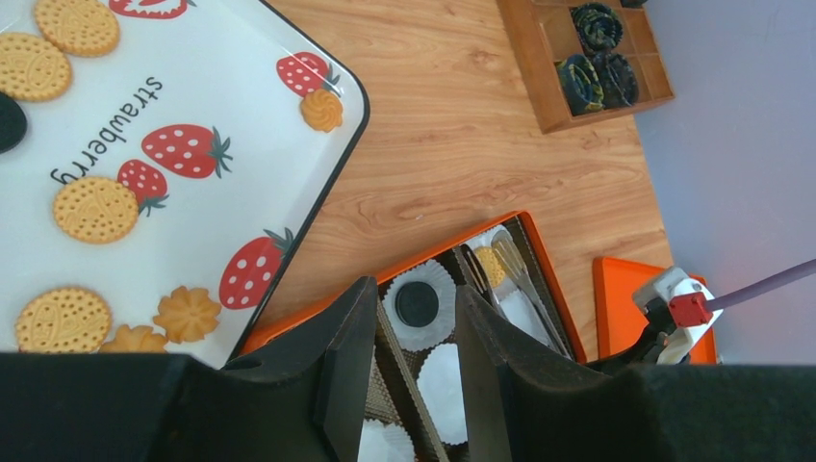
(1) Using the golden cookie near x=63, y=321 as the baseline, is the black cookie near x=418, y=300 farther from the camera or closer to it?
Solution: farther
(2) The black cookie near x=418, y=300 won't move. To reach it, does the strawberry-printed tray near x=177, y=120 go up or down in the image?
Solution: down
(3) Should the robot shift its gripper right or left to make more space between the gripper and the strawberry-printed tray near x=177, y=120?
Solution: right
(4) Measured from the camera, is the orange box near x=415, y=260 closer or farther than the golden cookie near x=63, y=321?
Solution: farther
